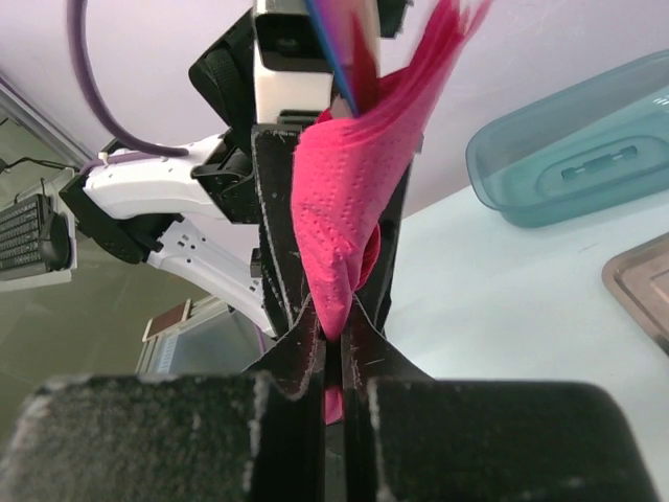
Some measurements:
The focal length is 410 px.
By how much does the camera's distance to the spot at x=151, y=334 exceed its distance to the spot at x=135, y=48, in meters? Tell me briefly.
The extra depth of the spot at x=151, y=334 over the spot at x=135, y=48 is 0.42 metres.
Is the distance from the camera to the spot at x=300, y=82 smaller than the distance from the camera to the spot at x=37, y=472? Return a boolean.
False
So how far is the spot at x=135, y=48 from the spot at x=300, y=82, in meters? Tell me briefly.
Taking depth into account, the spot at x=135, y=48 and the spot at x=300, y=82 are 0.57 metres apart.
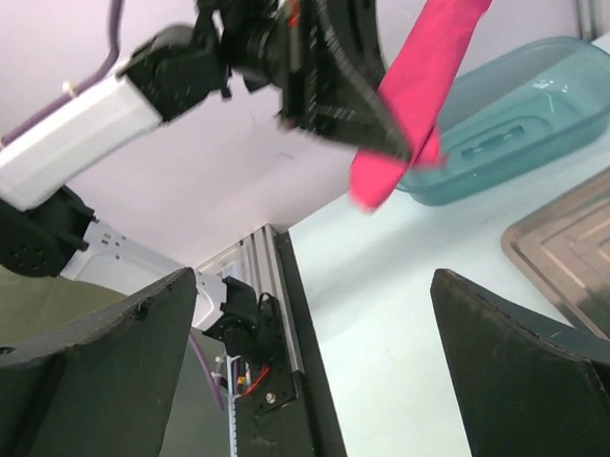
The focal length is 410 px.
By how much does the camera's distance to the spot at x=80, y=185 exceed its distance to the spot at x=423, y=323, in meters? Tell me briefly.
The extra depth of the spot at x=80, y=185 over the spot at x=423, y=323 is 0.22 metres.
Is the distance from the camera to the spot at x=596, y=358 smaller than the distance from the camera to the spot at x=349, y=324? Return a boolean.
True
So how far is the spot at x=582, y=146 from the spot at x=547, y=446, in meters? Tell me briefly.
Taking depth into account, the spot at x=582, y=146 and the spot at x=547, y=446 are 0.64 metres apart.
